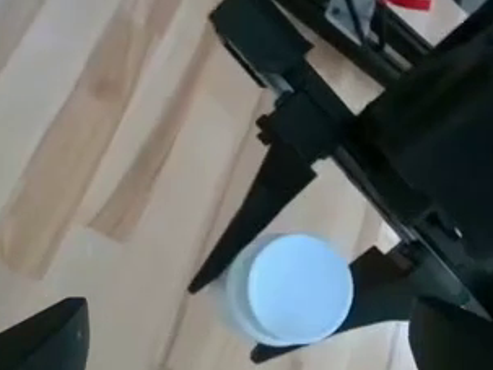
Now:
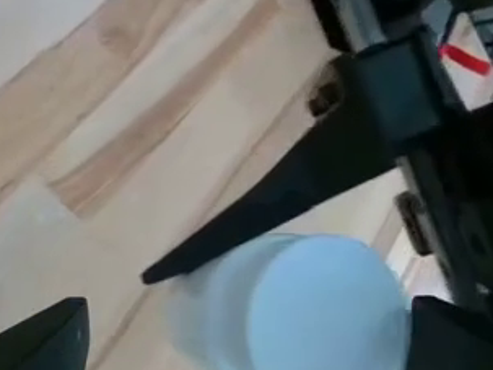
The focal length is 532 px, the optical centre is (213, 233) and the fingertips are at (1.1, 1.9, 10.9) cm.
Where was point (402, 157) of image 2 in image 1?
[329, 156]
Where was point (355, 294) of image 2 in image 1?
[314, 267]
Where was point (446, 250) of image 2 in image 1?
[382, 198]
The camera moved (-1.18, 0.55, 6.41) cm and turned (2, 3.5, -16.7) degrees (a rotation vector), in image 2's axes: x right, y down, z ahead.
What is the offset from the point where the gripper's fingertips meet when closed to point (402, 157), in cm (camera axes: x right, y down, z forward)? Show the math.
In image 1: (329, 156)
Lens distortion: small
With the camera's turn undone = (329, 156) rotated by (-2, -3.5, 16.7) degrees = (310, 207)
Parallax in x = 310 - 402 = -92 px
Pixels from centre = 310 - 213 = 97 px
Depth = (focal length * move right - pixels from centre * move ahead) / parallax = (532 * (-1.18) - 97 * 6.41) / (-92) = (-627.76 - 621.77) / (-92) = -1249.53 / (-92) = 13.6 cm
Right of the camera = (x - centre x) * depth / focal length = (402 - 213) * 13.6 / 532 = 4.8 cm
Down from the camera = (y - centre y) * depth / focal length = (157 - 233) * 13.6 / 532 = -1.9 cm
Offset = (right, down, depth) - fingertips = (4.8, -1.9, 13.6) - (1.1, 1.9, 10.9) = (3.7, -3.8, 2.7) cm
Between the fingers? no
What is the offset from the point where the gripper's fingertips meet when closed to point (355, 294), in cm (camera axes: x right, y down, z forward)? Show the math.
In image 1: (314, 267)
Lens distortion: small
With the camera's turn undone = (314, 267) rotated by (-2, -3.5, 16.7) degrees = (265, 308)
Parallax in x = 265 - 355 = -90 px
Pixels from centre = 265 - 213 = 52 px
Depth = (focal length * move right - pixels from centre * move ahead) / parallax = (532 * (-1.18) - 52 * 6.41) / (-90) = (-627.76 - 333.32) / (-90) = -961.08 / (-90) = 10.7 cm
Right of the camera = (x - centre x) * depth / focal length = (355 - 213) * 10.7 / 532 = 2.9 cm
Down from the camera = (y - centre y) * depth / focal length = (294 - 233) * 10.7 / 532 = 1.2 cm
Offset = (right, down, depth) - fingertips = (2.9, 1.2, 10.7) - (1.1, 1.9, 10.9) = (1.8, -0.7, -0.2) cm
Between the fingers? yes
